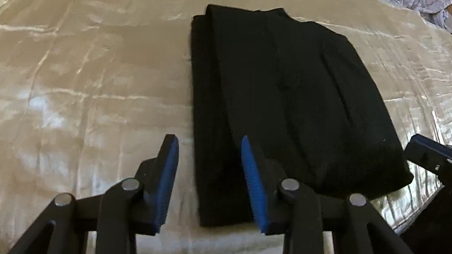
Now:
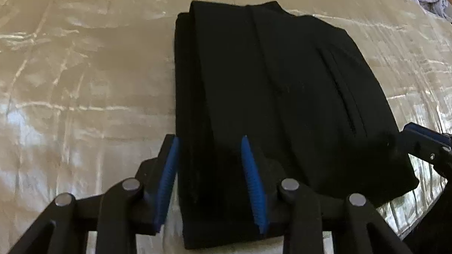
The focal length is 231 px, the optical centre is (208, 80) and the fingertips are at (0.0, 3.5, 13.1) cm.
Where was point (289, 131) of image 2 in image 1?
[295, 123]
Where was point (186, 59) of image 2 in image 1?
[203, 57]
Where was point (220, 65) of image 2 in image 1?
[234, 62]
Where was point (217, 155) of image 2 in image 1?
[233, 141]
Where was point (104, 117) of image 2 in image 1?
[126, 105]
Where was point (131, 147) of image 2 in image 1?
[152, 132]
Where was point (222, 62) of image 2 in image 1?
[236, 60]
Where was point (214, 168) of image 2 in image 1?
[228, 152]
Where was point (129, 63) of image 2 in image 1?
[149, 58]
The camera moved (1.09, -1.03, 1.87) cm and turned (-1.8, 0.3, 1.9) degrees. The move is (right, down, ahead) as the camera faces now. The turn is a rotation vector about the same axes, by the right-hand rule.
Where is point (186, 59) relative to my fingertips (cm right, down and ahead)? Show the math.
Match in image 1: (203, 57)
Lens distortion: small
With the camera's turn undone = (203, 57) rotated by (1.8, -0.3, -1.9) degrees = (201, 50)
Parallax in x = 201 − 186 = 15 px
Pixels from centre = 201 − 208 = -7 px
Depth = (focal length × move right − pixels from centre × move ahead) / parallax = (231 × 1.09 − (-7) × 1.87) / 15 = (251.79 − (-13.09)) / 15 = 264.88 / 15 = 17.7 cm
Right of the camera = (x − centre x) × depth / focal length = (186 − 208) × 17.7 / 231 = -1.7 cm
Down from the camera = (y − centre y) × depth / focal length = (59 − 80) × 17.7 / 231 = -1.6 cm
From the fingertips = (right, down, depth) − fingertips = (-1.7, -1.6, 17.7) − (0.0, 3.5, 13.1) = (-1.7, -5.1, 4.6) cm
If I closed now, would that point be between the fingertips? no
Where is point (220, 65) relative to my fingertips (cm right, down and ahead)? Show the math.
Match in image 1: (234, 62)
Lens distortion: small
With the camera's turn undone = (234, 62) rotated by (1.8, -0.3, -1.9) degrees = (232, 54)
Parallax in x = 232 − 220 = 12 px
Pixels from centre = 232 − 208 = 24 px
Depth = (focal length × move right − pixels from centre × move ahead) / parallax = (231 × 1.09 − 24 × 1.87) / 12 = (251.79 − 44.88) / 12 = 206.91 / 12 = 17.2 cm
Right of the camera = (x − centre x) × depth / focal length = (220 − 208) × 17.2 / 231 = 0.9 cm
Down from the camera = (y − centre y) × depth / focal length = (65 − 80) × 17.2 / 231 = -1.1 cm
From the fingertips = (right, down, depth) − fingertips = (0.9, -1.1, 17.2) − (0.0, 3.5, 13.1) = (0.9, -4.6, 4.1) cm
If I closed now, would that point be between the fingertips? no
